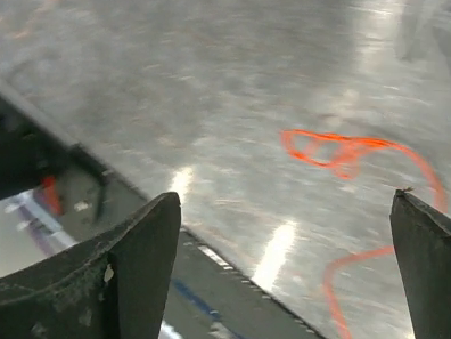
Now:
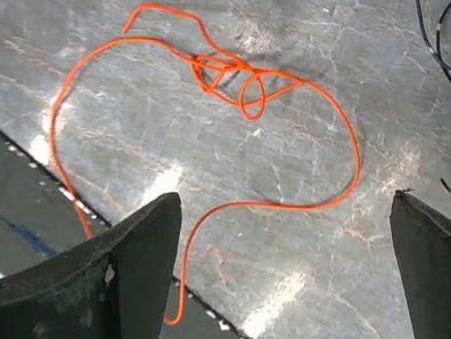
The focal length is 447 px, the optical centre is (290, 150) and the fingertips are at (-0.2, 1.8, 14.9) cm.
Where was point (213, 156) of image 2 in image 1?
[318, 211]
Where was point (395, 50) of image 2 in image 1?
out of view
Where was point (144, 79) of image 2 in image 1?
[259, 155]
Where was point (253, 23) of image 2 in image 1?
[336, 104]
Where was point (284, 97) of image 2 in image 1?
[369, 158]
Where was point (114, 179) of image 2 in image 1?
[242, 236]
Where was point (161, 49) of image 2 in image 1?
[269, 131]
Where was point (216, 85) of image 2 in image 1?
[314, 153]
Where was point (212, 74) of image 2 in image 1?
[309, 146]
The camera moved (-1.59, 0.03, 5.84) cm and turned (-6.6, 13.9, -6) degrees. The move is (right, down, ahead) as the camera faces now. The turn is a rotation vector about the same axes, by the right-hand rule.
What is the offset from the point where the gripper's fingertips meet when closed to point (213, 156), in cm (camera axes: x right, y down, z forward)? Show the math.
In image 1: (318, 211)
Lens distortion: small
Without the rotation = (318, 211) rotated by (6.6, -13.9, 6) degrees = (205, 156)
Shift in x = 205 − 213 = -8 px, too small to triangulate
Estimated depth ≈ 25.5 cm
Right of the camera = (x − centre x) × depth / focal length = (213 − 290) × 25.5 / 447 = -4.4 cm
Down from the camera = (y − centre y) × depth / focal length = (156 − 150) × 25.5 / 447 = 0.3 cm
From the fingertips = (right, down, depth) − fingertips = (-4.4, 0.3, 25.5) − (-0.2, 1.8, 14.9) = (-4.2, -1.5, 10.6) cm
Would closing now pinch that exact spot? no
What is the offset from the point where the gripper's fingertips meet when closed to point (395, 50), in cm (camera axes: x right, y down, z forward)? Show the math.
In image 1: out of view, so can't triangulate
Estimated depth ≈ 20.4 cm
Right of the camera = (x − centre x) × depth / focal length = (395 − 290) × 20.4 / 447 = 4.8 cm
Down from the camera = (y − centre y) × depth / focal length = (50 − 150) × 20.4 / 447 = -4.6 cm
From the fingertips = (right, down, depth) − fingertips = (4.8, -4.6, 20.4) − (-0.2, 1.8, 14.9) = (5.0, -6.4, 5.5) cm
Would closing now pinch that exact spot? no
